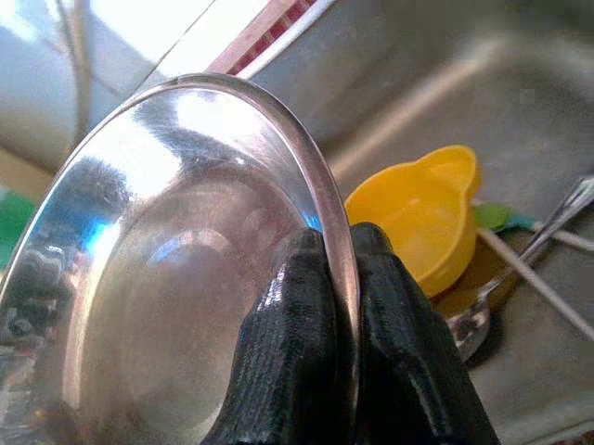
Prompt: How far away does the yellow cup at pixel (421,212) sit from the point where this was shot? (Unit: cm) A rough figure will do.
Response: 26 centimetres

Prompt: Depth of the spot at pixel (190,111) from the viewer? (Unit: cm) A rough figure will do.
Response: 14 centimetres

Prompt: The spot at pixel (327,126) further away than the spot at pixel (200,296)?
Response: Yes

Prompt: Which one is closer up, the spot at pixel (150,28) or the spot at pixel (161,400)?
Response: The spot at pixel (161,400)

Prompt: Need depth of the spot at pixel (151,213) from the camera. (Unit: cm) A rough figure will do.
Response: 18 centimetres

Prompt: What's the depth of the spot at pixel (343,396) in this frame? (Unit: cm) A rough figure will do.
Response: 7 centimetres

